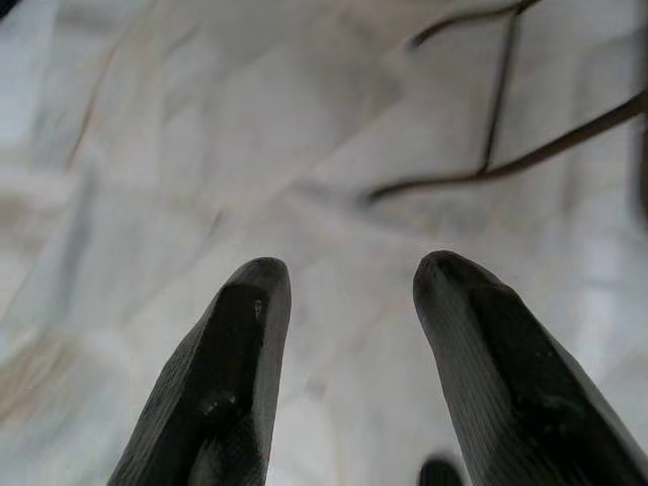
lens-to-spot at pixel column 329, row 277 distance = 786 mm
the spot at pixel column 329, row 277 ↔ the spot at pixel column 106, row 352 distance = 451 mm
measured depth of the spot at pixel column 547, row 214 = 807 mm
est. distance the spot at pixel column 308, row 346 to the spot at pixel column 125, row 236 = 444 mm
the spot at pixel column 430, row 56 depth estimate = 925 mm
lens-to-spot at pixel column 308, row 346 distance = 741 mm
